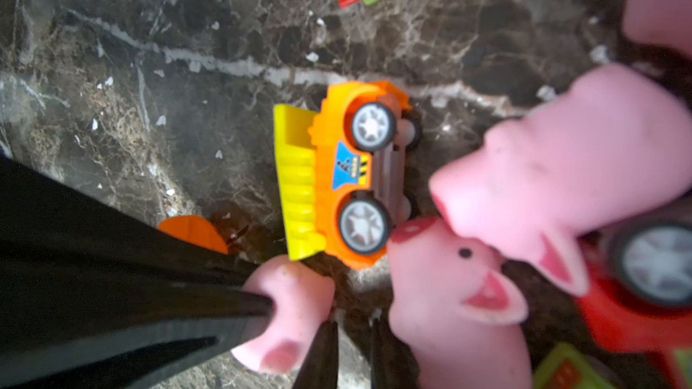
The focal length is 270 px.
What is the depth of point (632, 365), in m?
0.069
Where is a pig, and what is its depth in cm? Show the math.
Pixel: (294, 305)
Edges: (251, 369), (304, 265)
Size in pixels = √((304 − 251)² + (369 − 265)²) = 117 px
Physical size ≈ 3.7 cm
Distance from the camera = focal length × physical size ÷ size in pixels = 270 × 3.7 ÷ 117 = 8.5 cm
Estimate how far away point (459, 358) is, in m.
0.058
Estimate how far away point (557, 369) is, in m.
0.066
